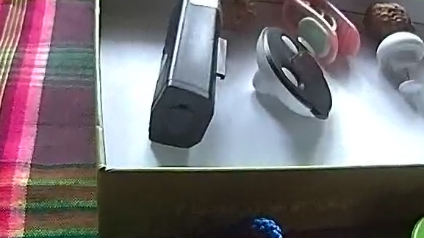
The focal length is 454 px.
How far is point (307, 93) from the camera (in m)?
0.169
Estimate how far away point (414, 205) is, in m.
0.147
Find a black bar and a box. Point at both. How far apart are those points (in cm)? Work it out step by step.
Black bar: pixel (186, 67), depth ~ 14.7 cm
Box: pixel (282, 200), depth ~ 12.6 cm
Difference across the image ~ 5.0 cm
Depth difference = 14.7 - 12.6 = 2.1 cm
Straight-line distance = sqrt(difference across the image**2 + depth difference**2) = sqrt(5.0**2 + 2.1**2) = 5.4 cm
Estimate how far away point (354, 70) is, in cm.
21.6
